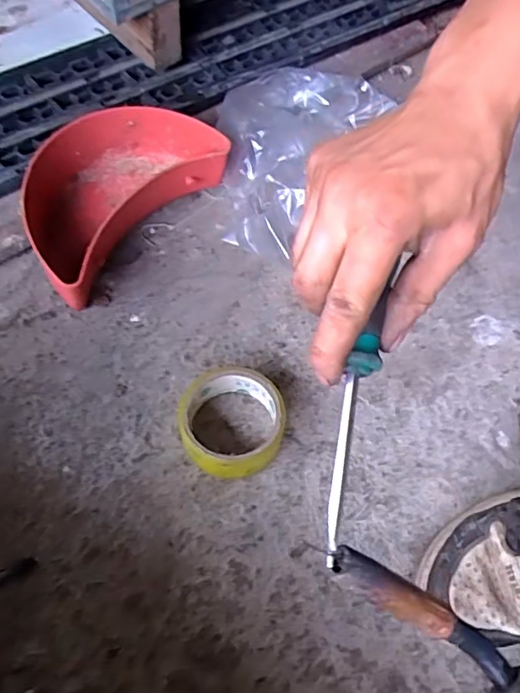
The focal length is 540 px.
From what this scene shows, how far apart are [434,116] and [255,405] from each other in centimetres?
34.4

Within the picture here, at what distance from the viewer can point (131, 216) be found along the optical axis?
59.2 cm

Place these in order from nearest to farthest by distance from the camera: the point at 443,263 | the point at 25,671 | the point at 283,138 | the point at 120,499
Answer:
the point at 443,263
the point at 25,671
the point at 120,499
the point at 283,138

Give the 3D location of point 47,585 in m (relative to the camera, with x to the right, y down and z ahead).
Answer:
(-0.175, 0.197, 0.447)

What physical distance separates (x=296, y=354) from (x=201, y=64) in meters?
0.438

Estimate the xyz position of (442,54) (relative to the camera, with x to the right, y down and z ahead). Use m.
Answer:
(0.087, -0.140, 0.260)

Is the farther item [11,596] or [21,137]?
[21,137]

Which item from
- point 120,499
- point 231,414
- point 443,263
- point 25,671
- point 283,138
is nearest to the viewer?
point 443,263

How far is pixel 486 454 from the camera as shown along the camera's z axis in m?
0.527

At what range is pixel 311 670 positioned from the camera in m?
0.429

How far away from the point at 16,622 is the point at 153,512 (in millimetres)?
133

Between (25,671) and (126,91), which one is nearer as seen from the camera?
(25,671)

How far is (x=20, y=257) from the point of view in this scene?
0.596 meters

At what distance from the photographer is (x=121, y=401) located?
53.3 centimetres

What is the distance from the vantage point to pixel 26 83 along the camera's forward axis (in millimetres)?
679

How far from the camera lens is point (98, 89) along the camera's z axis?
27.30 inches

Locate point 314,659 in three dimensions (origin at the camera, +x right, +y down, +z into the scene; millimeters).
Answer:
(44, 249, 433)

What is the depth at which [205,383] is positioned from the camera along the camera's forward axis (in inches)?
20.17

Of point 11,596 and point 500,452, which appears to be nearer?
point 11,596

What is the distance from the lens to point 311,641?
439 millimetres

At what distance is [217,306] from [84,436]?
195mm

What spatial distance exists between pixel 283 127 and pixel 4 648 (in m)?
0.588

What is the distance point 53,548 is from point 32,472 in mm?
72
